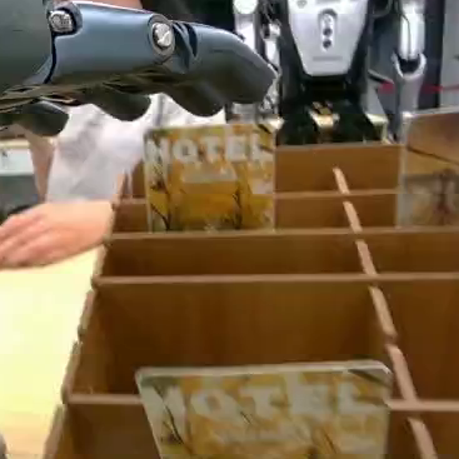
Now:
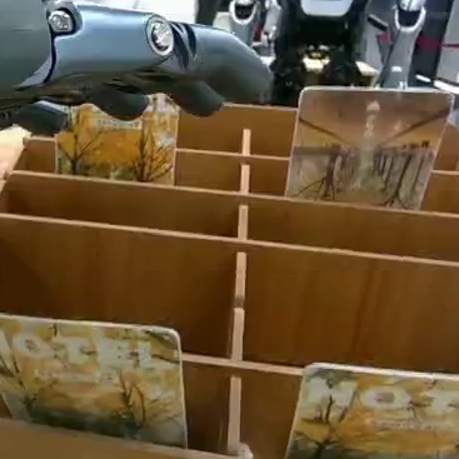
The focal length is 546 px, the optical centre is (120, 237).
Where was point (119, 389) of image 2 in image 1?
[309, 444]
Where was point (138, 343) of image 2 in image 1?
[339, 385]
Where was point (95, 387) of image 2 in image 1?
[281, 444]
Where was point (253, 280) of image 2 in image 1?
[396, 315]
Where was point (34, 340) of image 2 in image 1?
[217, 396]
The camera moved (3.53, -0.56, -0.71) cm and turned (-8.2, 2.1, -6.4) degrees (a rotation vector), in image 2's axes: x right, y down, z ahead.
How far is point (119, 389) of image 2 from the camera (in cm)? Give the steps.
Same point in image 1: (309, 444)
Lens distortion: small
Without the rotation = (309, 444) rotated by (8.2, -2.1, 6.4) degrees = (261, 374)
Parallax in x = 261 - 119 = 142 px
Pixels from centre = 261 - 120 = 141 px
Depth = (focal length * move right - pixels from centre * move ahead) / parallax = (546 * 3.53 - 141 * (-0.71)) / 142 = (1927.38 - (-100.11)) / 142 = 2027.49 / 142 = 14.3 cm
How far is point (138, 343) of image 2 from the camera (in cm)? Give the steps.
Same point in image 1: (339, 385)
Lens distortion: small
Without the rotation = (339, 385) rotated by (8.2, -2.1, 6.4) degrees = (297, 324)
Parallax in x = 297 - 138 = 159 px
Pixels from centre = 297 - 120 = 177 px
Depth = (focal length * move right - pixels from centre * move ahead) / parallax = (546 * 3.53 - 177 * (-0.71)) / 159 = (1927.38 - (-125.67)) / 159 = 2053.05 / 159 = 12.9 cm
